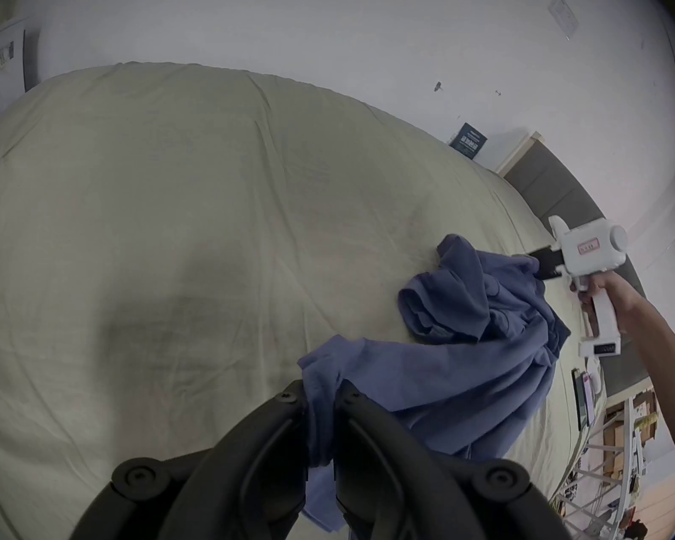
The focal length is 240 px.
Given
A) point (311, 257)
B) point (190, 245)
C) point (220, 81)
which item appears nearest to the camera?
point (190, 245)

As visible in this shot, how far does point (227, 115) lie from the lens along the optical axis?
0.300 metres

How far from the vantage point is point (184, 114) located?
0.864 feet

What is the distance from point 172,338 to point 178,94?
440mm

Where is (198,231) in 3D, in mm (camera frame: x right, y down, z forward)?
(-115, -33, 177)

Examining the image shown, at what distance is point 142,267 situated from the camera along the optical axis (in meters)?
0.140

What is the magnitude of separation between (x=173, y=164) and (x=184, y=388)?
0.731 feet

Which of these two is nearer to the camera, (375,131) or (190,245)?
(190,245)

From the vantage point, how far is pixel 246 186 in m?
0.227

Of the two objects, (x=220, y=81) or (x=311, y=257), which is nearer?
(x=311, y=257)

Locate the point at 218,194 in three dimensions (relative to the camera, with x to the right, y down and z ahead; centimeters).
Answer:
(-11.4, -7.5, 20.8)

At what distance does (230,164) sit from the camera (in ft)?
0.777

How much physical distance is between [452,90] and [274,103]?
0.773 metres

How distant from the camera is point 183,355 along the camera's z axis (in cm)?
12.6

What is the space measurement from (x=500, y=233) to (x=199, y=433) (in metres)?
0.634

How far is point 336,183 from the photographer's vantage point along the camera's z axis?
29.5 cm

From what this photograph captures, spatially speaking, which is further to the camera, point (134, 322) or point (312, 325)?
point (312, 325)

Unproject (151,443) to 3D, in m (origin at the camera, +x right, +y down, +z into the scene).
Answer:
(-0.109, 0.102, 0.087)

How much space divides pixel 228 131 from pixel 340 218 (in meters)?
0.205

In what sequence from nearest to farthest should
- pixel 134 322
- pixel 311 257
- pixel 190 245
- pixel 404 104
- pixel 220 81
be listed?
pixel 134 322, pixel 190 245, pixel 311 257, pixel 220 81, pixel 404 104

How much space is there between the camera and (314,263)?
0.211m

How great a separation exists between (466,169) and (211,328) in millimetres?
847

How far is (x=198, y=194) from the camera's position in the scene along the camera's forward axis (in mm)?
197
